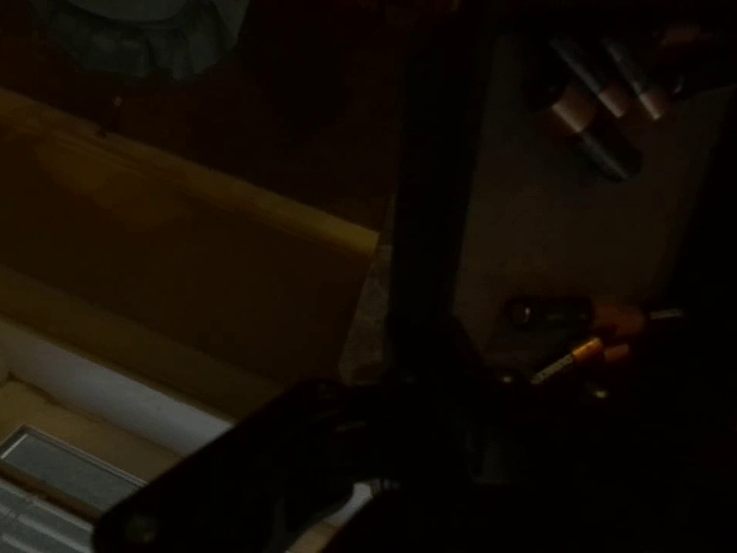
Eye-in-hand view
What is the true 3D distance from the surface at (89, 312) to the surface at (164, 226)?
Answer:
24.9 centimetres
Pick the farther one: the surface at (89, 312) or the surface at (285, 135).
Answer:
The surface at (285, 135)
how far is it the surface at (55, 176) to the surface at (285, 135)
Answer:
39.6 centimetres
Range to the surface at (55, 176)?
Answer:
91.4 centimetres
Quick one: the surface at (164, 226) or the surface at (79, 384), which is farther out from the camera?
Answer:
The surface at (164, 226)
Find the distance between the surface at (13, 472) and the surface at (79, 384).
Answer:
10.8 centimetres
